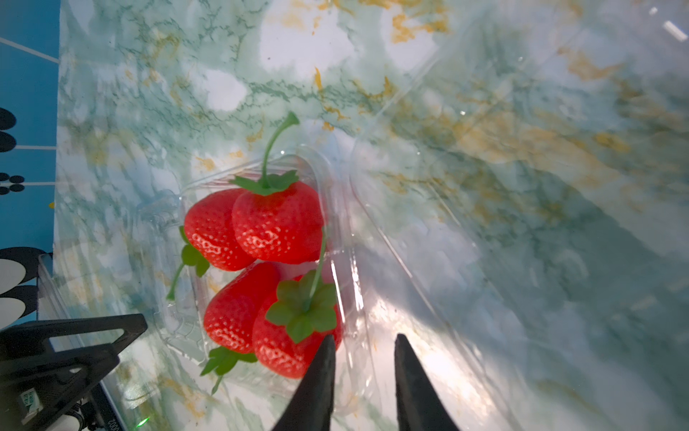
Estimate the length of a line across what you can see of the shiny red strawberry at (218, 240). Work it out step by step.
Physical size ≈ 3.5 cm
Edges: (211, 193), (223, 269)
Apparent size = √((223 - 211)² + (269 - 193)²) = 77 px
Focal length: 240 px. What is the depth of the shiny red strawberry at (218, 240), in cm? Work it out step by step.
Depth = focal length · physical size / apparent size = 240 · 3.5 / 77 = 10.9 cm
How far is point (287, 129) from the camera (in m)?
0.127
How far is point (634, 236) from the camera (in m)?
0.073
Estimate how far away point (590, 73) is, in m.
0.074
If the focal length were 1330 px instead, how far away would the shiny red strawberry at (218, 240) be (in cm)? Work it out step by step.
Depth = focal length · physical size / apparent size = 1330 · 3.5 / 77 = 60.5 cm
